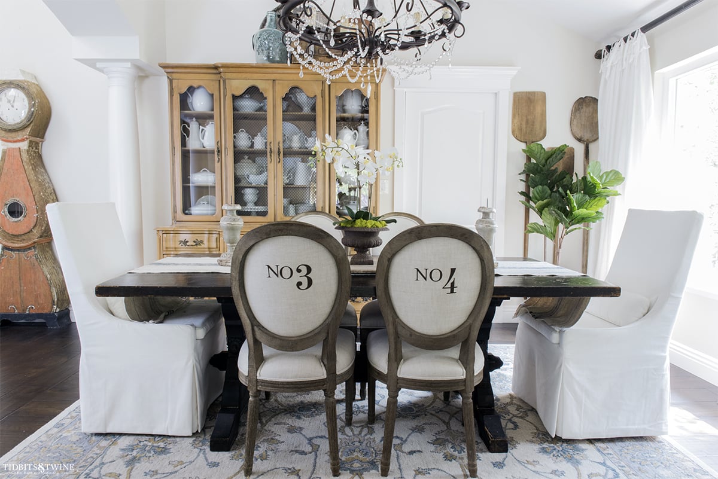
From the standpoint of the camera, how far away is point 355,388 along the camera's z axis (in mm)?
2330

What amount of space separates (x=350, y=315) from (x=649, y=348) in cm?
135

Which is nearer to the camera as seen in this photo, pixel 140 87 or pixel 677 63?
pixel 677 63

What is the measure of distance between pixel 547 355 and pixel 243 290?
1.39 m

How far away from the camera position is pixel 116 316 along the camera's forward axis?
202 cm

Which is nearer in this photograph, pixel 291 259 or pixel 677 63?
pixel 291 259

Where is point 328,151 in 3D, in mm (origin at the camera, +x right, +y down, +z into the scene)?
(-142, -406, 2080)

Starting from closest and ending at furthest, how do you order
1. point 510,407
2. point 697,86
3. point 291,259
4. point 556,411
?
point 291,259, point 556,411, point 510,407, point 697,86

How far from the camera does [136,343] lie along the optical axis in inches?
76.1

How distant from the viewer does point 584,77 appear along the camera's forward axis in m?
3.88

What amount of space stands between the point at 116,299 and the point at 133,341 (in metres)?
0.22

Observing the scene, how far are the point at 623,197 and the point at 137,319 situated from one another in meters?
3.29

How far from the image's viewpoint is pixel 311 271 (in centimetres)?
158

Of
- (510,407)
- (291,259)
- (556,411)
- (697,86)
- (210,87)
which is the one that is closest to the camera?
(291,259)

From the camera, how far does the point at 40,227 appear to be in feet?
11.8

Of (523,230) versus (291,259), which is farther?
(523,230)

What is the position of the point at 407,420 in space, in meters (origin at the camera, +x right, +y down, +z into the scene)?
(0.23, 0.86, 2.14)

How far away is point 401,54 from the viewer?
379cm

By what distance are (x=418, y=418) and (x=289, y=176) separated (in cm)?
219

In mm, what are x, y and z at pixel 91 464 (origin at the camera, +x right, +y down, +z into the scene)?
(-1043, 879, 1756)

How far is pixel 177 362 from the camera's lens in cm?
194

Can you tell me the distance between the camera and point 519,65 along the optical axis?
12.7 feet

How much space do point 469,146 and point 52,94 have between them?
11.5 ft
